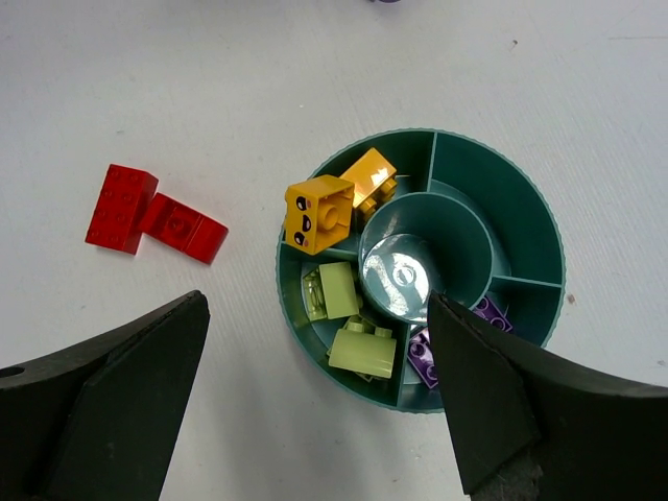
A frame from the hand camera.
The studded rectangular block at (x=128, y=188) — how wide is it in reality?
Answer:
3.4 cm
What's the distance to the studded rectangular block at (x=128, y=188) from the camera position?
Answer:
30.8 cm
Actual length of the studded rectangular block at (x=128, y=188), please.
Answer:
6.1 cm
